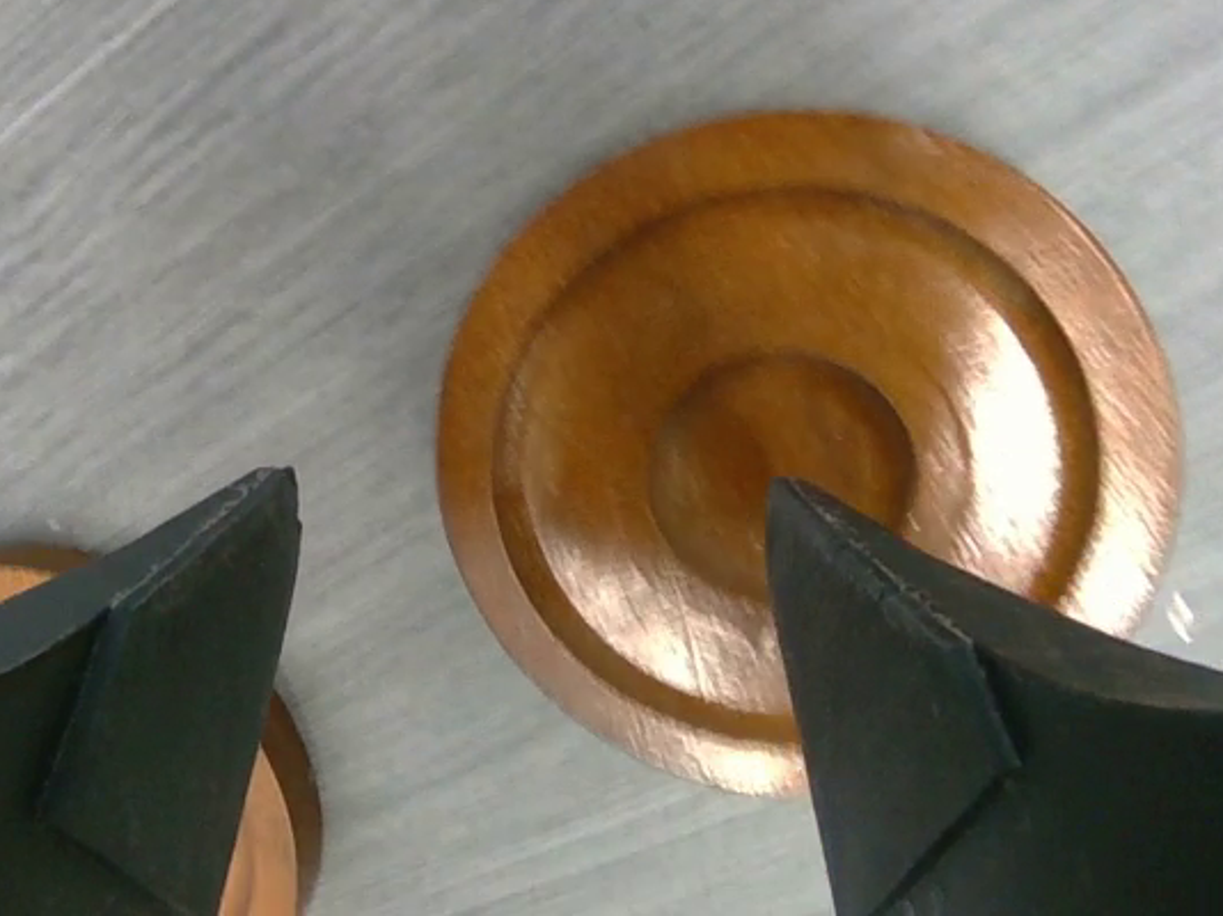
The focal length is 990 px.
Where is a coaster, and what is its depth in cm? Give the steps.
Position in the image: (805, 298)
Endpoints: (473, 589), (1119, 273)
Size in pixels = sqrt((1119 - 473)^2 + (589 - 273)^2) = 719 px
Real size: about 11.0 cm
Distance from the camera = focal length * real size / size in pixels = 990 * 11.0 / 719 = 15.1 cm
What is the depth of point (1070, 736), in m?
0.064
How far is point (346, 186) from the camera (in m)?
0.162
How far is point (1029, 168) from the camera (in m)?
0.138
